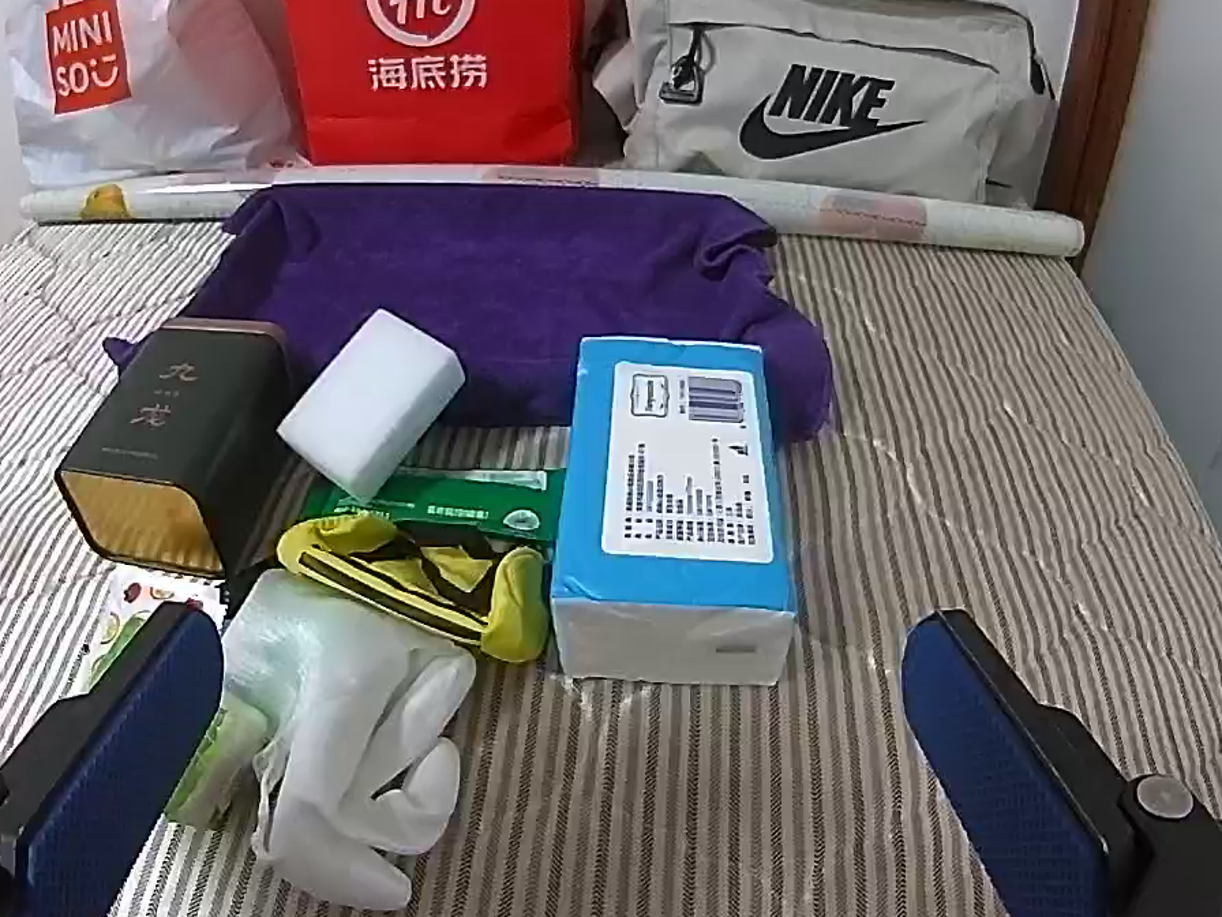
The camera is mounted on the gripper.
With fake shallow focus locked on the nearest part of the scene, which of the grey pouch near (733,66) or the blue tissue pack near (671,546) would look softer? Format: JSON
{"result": "the grey pouch"}
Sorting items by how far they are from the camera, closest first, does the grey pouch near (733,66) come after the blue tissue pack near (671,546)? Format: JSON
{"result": "yes"}
